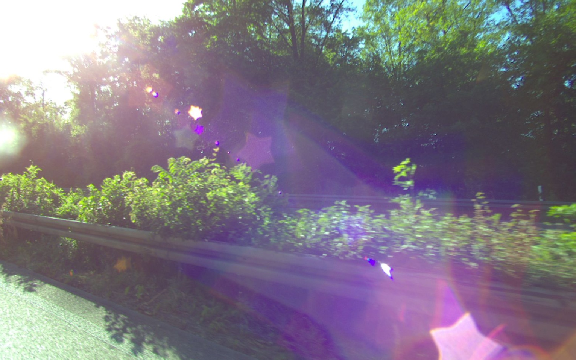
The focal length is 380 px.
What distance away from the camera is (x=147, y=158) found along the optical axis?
34.0m

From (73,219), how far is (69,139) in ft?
139

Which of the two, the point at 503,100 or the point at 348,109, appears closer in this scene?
the point at 503,100

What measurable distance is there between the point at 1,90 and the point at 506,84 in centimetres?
8849

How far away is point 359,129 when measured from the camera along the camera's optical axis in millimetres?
21466

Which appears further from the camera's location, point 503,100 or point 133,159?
point 133,159

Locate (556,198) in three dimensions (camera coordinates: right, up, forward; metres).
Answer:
(10.10, -0.69, 15.14)

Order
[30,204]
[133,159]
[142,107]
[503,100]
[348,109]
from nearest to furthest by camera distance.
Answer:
[30,204] < [503,100] < [348,109] < [133,159] < [142,107]

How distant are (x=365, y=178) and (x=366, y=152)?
1545 mm

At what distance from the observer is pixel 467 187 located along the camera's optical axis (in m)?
19.5

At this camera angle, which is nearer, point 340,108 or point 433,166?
point 433,166

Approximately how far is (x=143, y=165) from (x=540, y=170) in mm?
29960

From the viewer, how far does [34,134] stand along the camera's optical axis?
145ft

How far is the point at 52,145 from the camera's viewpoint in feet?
135

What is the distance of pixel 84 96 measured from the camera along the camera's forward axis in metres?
53.0

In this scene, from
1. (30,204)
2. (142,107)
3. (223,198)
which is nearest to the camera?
(223,198)

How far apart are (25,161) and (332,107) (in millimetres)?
40586

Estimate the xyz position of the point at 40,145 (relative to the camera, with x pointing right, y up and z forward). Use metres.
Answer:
(-32.04, 4.33, 46.13)

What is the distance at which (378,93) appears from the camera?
41299 millimetres

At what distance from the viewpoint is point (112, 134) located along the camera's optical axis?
36.1 metres

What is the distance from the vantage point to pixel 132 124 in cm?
3814

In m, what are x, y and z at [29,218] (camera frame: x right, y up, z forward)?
(-4.94, -0.71, 6.81)

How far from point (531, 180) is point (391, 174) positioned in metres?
6.13
